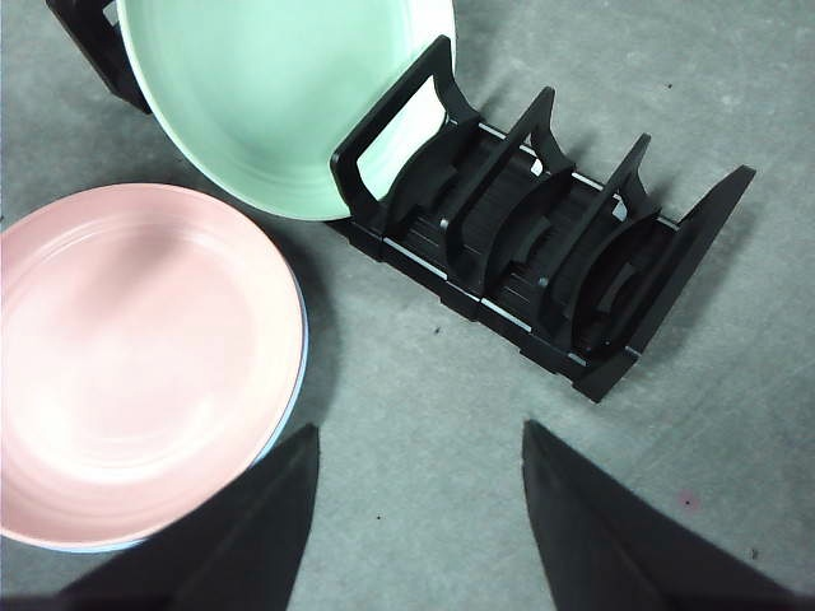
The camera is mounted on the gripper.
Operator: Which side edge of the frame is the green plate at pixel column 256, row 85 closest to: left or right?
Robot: left
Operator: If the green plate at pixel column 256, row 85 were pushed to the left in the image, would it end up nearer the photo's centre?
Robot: no
